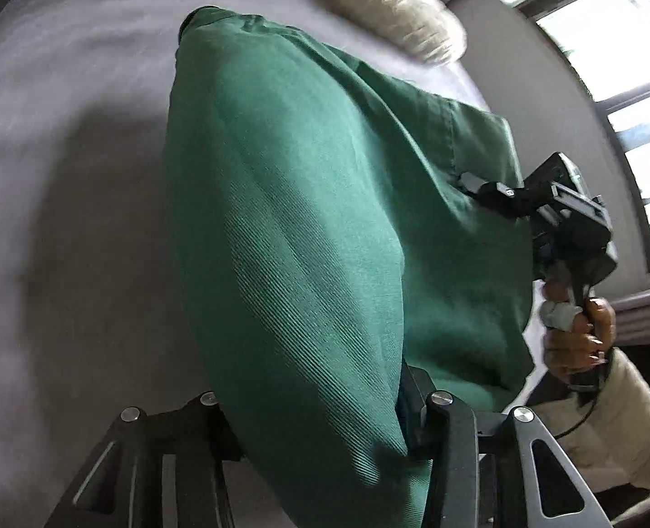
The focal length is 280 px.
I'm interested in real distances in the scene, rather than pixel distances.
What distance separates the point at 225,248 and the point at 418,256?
0.425ft

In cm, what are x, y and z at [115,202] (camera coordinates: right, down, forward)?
(-15.5, -4.6, 16.1)

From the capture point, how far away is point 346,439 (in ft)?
0.19

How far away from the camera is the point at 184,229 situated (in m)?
0.07

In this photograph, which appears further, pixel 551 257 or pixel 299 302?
pixel 551 257

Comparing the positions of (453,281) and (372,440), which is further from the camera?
(453,281)

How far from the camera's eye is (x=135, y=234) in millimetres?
161

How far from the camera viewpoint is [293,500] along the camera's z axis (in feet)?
0.20

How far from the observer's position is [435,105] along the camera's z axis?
0.18 meters

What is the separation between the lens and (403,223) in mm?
163

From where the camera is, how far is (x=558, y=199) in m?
0.16

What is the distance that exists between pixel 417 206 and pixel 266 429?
5.79 inches

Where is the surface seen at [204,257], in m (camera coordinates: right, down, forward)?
(-0.032, -0.002, 0.069)

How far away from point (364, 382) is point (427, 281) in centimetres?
11.6

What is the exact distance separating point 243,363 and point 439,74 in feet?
2.23

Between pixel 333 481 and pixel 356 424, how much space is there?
19mm

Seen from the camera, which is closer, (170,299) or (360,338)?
(360,338)

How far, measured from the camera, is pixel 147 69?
18.4 centimetres

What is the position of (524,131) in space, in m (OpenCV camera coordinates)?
(0.869, -0.588, 0.892)

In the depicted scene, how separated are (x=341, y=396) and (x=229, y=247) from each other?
0.149 feet

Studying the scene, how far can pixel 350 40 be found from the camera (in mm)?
353
